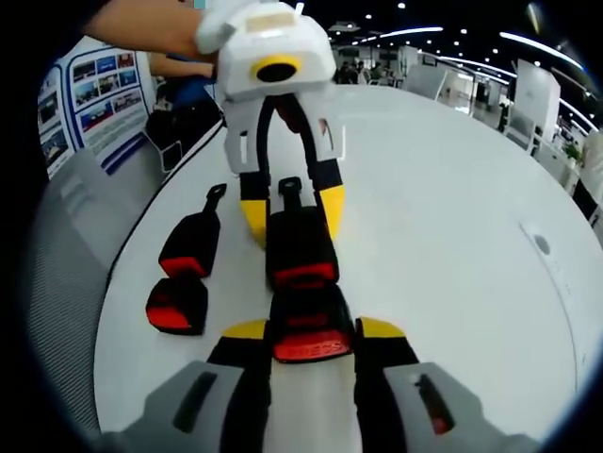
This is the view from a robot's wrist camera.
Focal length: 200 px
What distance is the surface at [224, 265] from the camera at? 17.3 centimetres
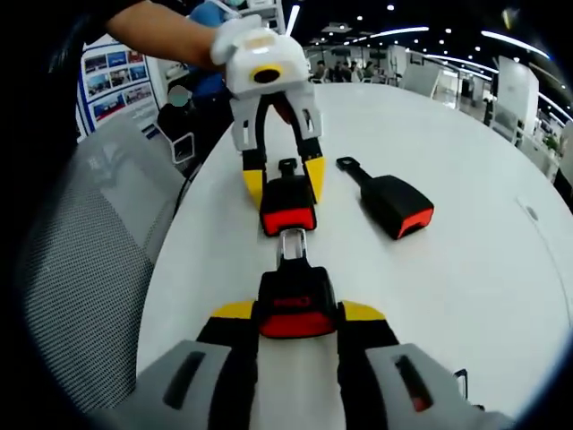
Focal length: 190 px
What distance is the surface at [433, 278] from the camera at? 12.6 centimetres
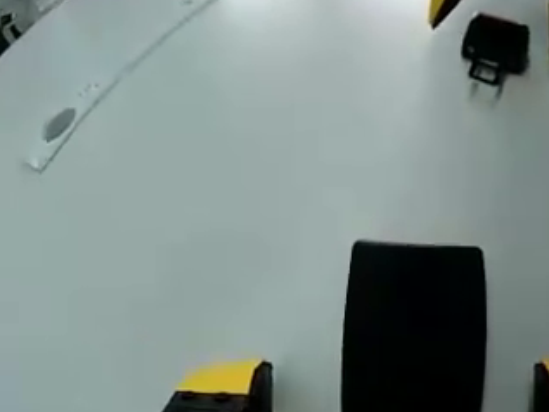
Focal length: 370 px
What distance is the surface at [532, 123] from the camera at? 17.8 centimetres
